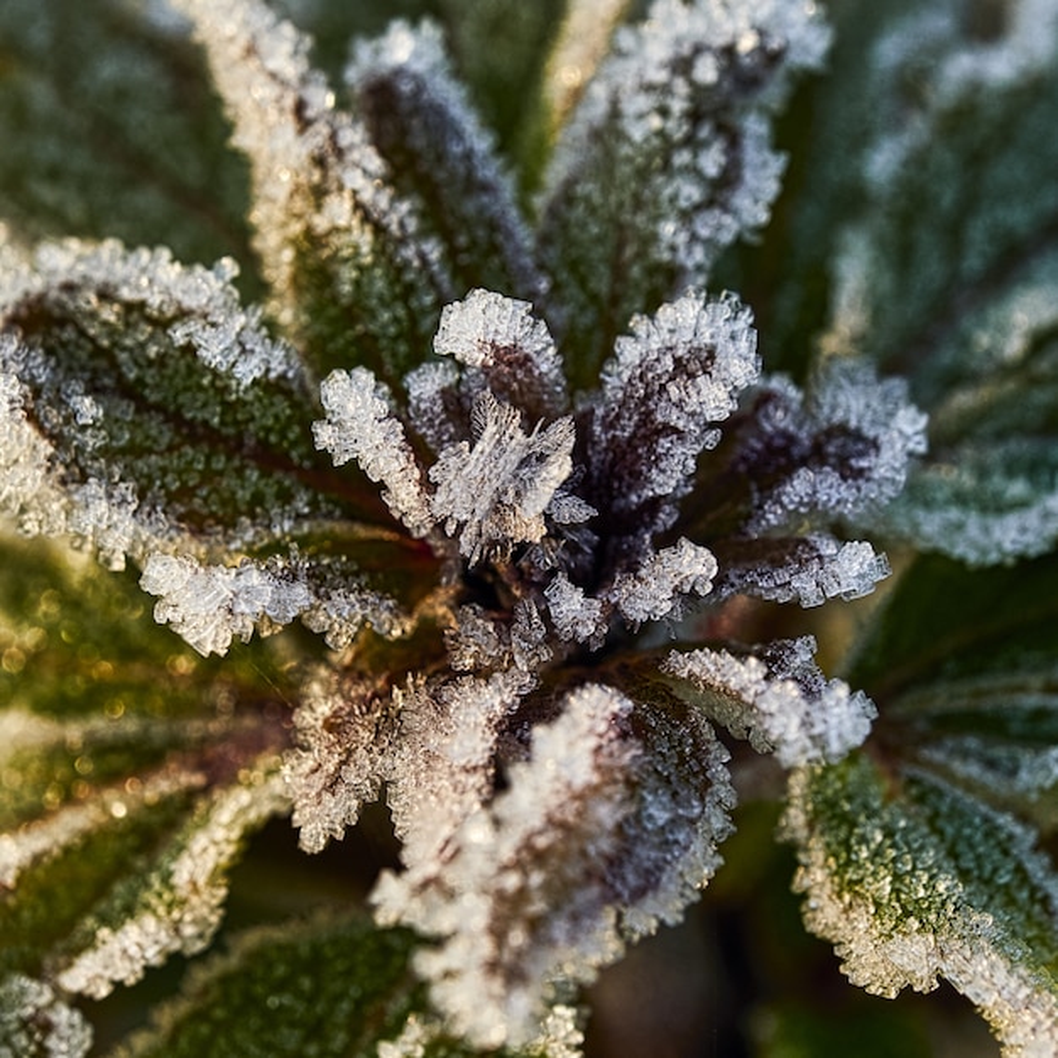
> How far do you reckon the spot at (801, 274) is from the green leaf @ (441, 159)?
~1.4 in
> Say the depth of the spot at (982, 87).
~4.7 in
> Is the spot at (859, 820) more remote from the camera than the spot at (1021, 354)? (Y/N)
N
> Find the depth of the green leaf @ (441, 159).
~3.8 in
> How far are the spot at (1021, 354) and the spot at (859, 820) from each other?
~1.4 in
